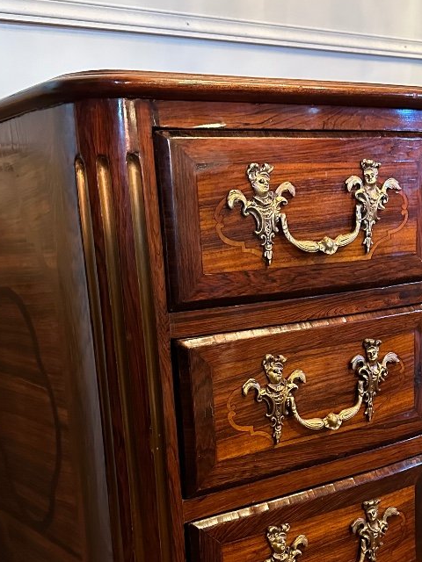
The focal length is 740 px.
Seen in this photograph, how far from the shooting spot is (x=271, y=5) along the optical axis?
62.2 inches

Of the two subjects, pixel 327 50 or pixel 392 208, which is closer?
pixel 392 208

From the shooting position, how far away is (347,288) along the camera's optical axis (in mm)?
919

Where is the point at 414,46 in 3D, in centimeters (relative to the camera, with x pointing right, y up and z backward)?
(49, 56, -182)

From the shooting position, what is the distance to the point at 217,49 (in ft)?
4.96

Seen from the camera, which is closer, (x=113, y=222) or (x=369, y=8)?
(x=113, y=222)

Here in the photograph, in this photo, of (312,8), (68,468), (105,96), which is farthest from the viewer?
(312,8)

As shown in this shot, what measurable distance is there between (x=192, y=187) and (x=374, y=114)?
0.28m

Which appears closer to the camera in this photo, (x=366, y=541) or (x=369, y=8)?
(x=366, y=541)

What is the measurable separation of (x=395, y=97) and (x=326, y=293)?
25 cm

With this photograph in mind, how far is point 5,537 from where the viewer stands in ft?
3.81

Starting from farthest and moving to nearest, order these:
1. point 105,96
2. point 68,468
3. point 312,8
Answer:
point 312,8 → point 68,468 → point 105,96

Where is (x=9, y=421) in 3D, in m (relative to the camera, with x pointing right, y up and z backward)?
(-0.29, -0.21, -1.08)

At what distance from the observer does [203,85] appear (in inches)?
30.6

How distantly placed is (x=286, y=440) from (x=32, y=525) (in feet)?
1.37

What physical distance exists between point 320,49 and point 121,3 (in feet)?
1.57

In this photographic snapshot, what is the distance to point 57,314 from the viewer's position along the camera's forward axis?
872 millimetres

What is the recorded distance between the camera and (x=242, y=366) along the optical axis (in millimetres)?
836

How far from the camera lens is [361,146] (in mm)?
918

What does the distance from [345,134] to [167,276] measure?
0.29 metres

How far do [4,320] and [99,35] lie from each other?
592 mm

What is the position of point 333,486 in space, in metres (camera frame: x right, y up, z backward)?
(0.16, -0.27, -0.92)

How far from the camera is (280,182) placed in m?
0.85
